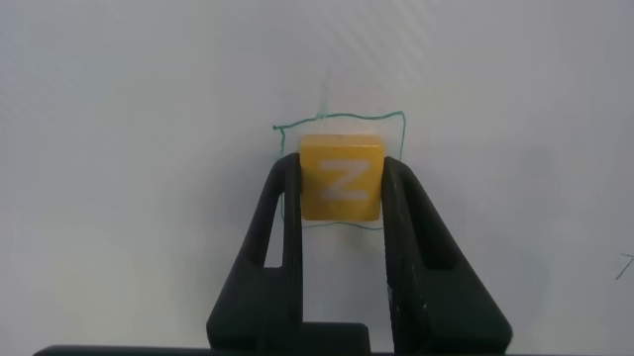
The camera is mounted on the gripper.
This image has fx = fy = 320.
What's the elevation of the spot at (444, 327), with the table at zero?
about 2.9 inches
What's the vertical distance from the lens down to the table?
about 4.9 inches
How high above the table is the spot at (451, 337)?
about 3.0 inches
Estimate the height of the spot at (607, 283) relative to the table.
about 0.0 inches
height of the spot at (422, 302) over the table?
about 2.6 inches
